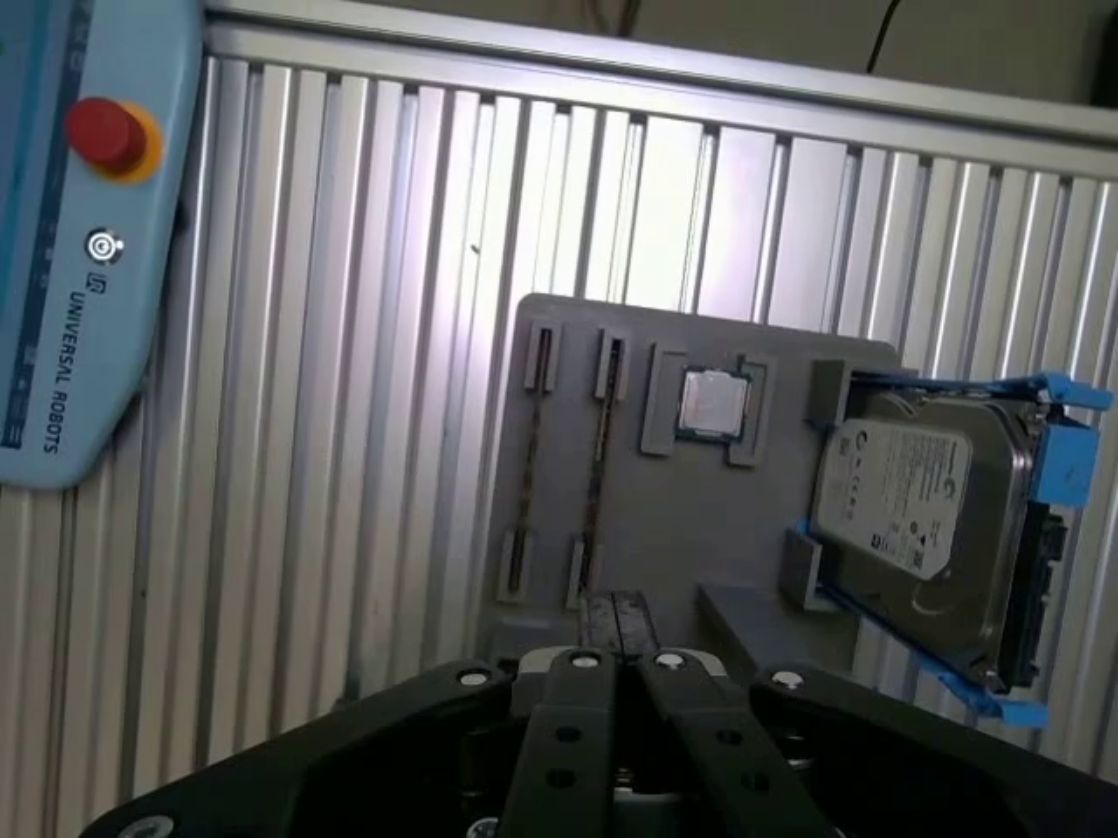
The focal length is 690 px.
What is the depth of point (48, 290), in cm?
32.9
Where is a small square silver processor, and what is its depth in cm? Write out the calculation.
Pixel: (711, 409)
Endpoints: (708, 436), (718, 371)
Apparent span = √((718 − 708)² + (436 − 371)²) = 66 px
Actual span ≈ 3.4 cm
Distance from the camera = focal length × actual span / apparent span = 690 × 3.4 / 66 = 35.5 cm
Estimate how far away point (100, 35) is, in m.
0.320
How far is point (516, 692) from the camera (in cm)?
11.2
